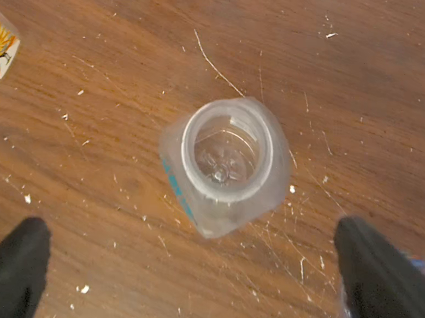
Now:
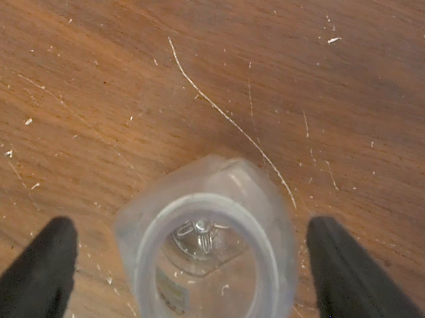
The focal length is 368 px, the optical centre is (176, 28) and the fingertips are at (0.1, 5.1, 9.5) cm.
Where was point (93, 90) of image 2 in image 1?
[132, 69]
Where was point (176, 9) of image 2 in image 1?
[201, 7]
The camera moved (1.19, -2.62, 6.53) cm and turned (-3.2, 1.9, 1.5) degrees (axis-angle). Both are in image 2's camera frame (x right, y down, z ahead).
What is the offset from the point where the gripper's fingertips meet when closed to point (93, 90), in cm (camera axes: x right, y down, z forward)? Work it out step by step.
Same point in image 1: (132, 69)
Lens distortion: small
With the camera's turn undone = (132, 69) rotated by (3.2, -1.9, -1.5) degrees = (121, 50)
Shift in y = 50 − 90 = -40 px
Pixels from centre = 50 − 28 = 22 px
Depth = (focal length × move down − pixels from centre × move ahead) / shift = (368 × (-2.62) − 22 × 6.53) / (-40) = (-964.16 − 143.66) / (-40) = -1107.82 / (-40) = 27.7 cm
Right of the camera ≈ -6.3 cm
Down from the camera ≈ 4.4 cm
From the fingertips = (right, down, depth) − fingertips = (-6.3, 4.4, 27.7) − (0.1, 5.1, 9.5) = (-6.4, -0.7, 18.2) cm
Between the fingers? no
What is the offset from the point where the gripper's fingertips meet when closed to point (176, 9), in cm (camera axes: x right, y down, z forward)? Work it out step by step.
Same point in image 1: (201, 7)
Lens distortion: small
With the camera's turn undone = (201, 7) rotated by (3.2, -1.9, -1.5) degrees = (188, -14)
Shift in y = -14 − 9 = -23 px
Pixels from centre = -14 − 28 = -42 px
Depth = (focal length × move down − pixels from centre × move ahead) / shift = (368 × (-2.62) − (-42) × 6.53) / (-23) = (-964.16 − (-274.26)) / (-23) = -689.9 / (-23) = 30.0 cm
Right of the camera = (x − centre x) × depth / focal length = (176 − 176) × 30.0 / 368 = 0.0 cm
Down from the camera = (y − centre y) × depth / focal length = (9 − 28) × 30.0 / 368 = -1.5 cm
From the fingertips = (right, down, depth) − fingertips = (0.0, -1.5, 30.0) − (0.1, 5.1, 9.5) = (-0.1, -6.6, 20.5) cm
Between the fingers? no
